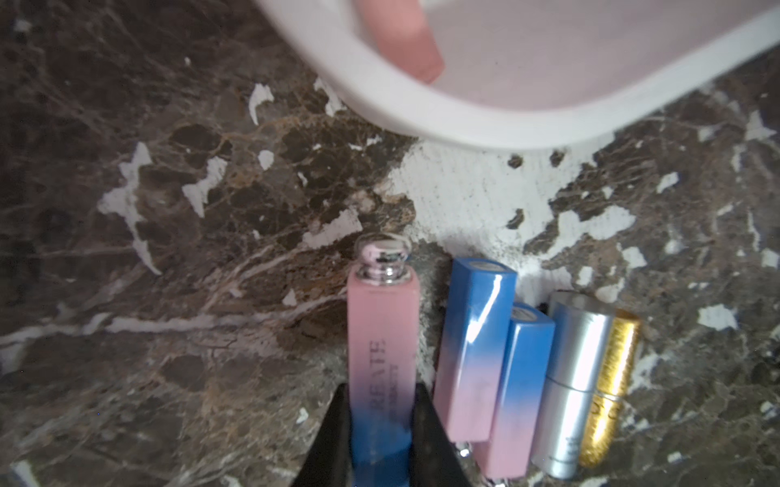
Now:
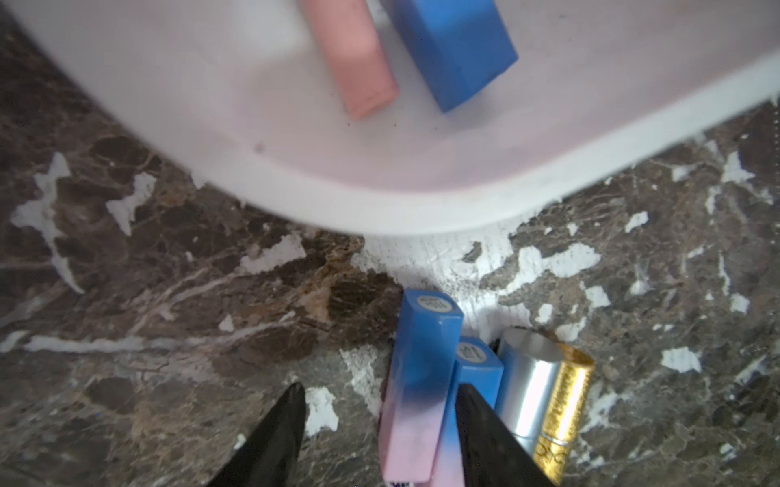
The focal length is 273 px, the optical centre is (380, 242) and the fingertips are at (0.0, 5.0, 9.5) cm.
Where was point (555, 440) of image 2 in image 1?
[609, 396]
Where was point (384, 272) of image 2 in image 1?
[434, 241]
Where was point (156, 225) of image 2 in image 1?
[226, 206]
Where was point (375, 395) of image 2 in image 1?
[428, 364]
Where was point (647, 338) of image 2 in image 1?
[683, 297]
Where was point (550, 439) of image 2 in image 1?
[603, 396]
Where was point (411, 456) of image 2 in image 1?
[471, 414]
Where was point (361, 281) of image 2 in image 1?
[413, 251]
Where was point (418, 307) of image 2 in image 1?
[473, 268]
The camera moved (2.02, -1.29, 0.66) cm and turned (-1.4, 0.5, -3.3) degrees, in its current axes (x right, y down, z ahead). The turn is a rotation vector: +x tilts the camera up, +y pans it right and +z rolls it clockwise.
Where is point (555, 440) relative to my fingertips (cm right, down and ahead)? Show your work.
Match in image 1: (609, 396)
Lens distortion: small
Without the rotation = (609, 396) rotated by (1.4, -0.5, 3.3) degrees = (593, 399)
Shift in y = 399 - 440 = -41 px
Pixels from centre = 399 - 242 = 157 px
Depth = (focal length * move down - pixels from centre * move ahead) / shift = (273 * (-1.29) - 157 * 0.66) / (-41) = (-352.17 - 103.62) / (-41) = -455.79 / (-41) = 11.1 cm
Right of the camera ≈ 7.2 cm
Down from the camera ≈ 7.6 cm
Offset = (right, down, depth) - fingertips = (7.2, 7.6, 11.1) - (0.0, 5.0, 9.5) = (7.2, 2.6, 1.6) cm
Would closing now pinch that exact spot? no
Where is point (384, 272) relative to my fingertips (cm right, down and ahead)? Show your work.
Match in image 1: (434, 241)
Lens distortion: small
Without the rotation = (434, 241) rotated by (1.4, -0.5, 3.3) degrees = (432, 237)
Shift in x = 432 - 384 = 48 px
Pixels from centre = 432 - 380 = 52 px
Depth = (focal length * move right - pixels from centre * move ahead) / shift = (273 * 2.02 - 52 * 0.66) / 48 = (551.46 - 34.32) / 48 = 517.14 / 48 = 10.8 cm
Right of the camera = (x - centre x) * depth / focal length = (384 - 380) * 10.8 / 273 = 0.2 cm
Down from the camera = (y - centre y) * depth / focal length = (272 - 242) * 10.8 / 273 = 1.2 cm
Offset = (right, down, depth) - fingertips = (0.2, 1.2, 10.8) - (0.0, 5.0, 9.5) = (0.2, -3.8, 1.3) cm
Would closing now pinch that exact spot? no
